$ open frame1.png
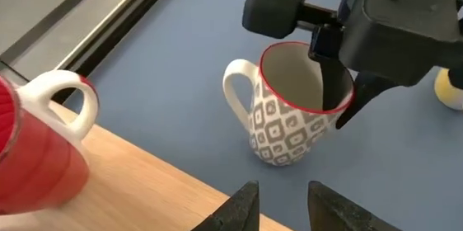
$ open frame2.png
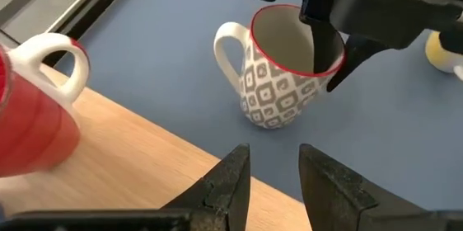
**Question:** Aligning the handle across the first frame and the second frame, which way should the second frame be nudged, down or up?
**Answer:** down

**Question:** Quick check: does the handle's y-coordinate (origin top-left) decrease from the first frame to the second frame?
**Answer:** yes

